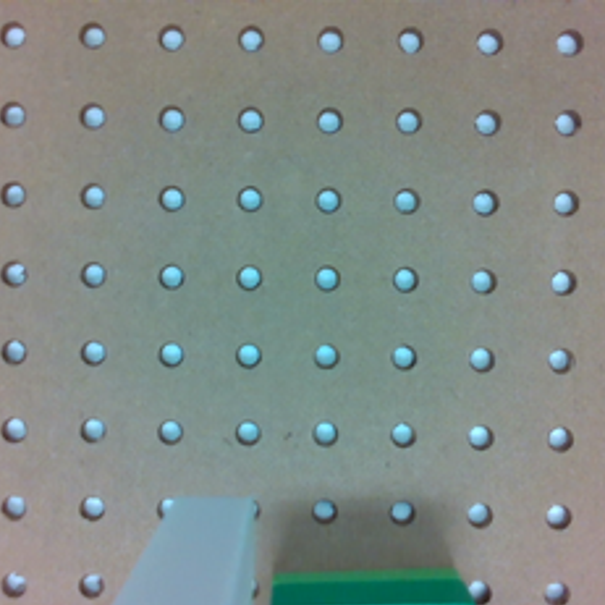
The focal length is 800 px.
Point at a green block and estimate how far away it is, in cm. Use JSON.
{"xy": [365, 601], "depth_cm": 23.7}
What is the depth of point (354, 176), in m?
0.259
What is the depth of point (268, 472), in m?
0.263
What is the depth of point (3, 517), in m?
0.264
